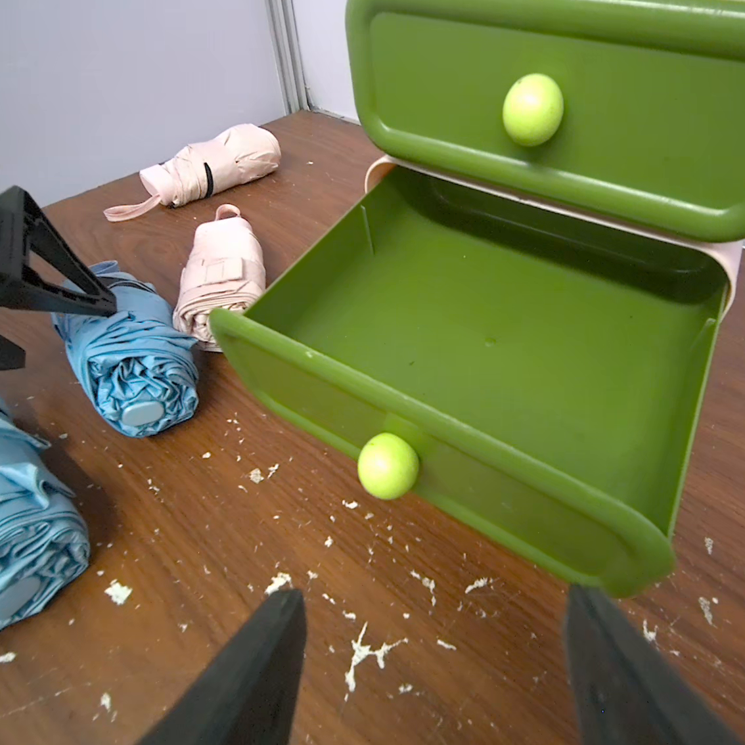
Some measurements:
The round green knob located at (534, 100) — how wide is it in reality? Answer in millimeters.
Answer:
About 23 mm across.
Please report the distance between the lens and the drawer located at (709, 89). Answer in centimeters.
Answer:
14.4 cm, roughly.
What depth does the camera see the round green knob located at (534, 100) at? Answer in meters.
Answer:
Roughly 0.166 m.
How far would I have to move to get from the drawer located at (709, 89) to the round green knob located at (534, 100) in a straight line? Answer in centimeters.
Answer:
I'd say 5.6 cm.
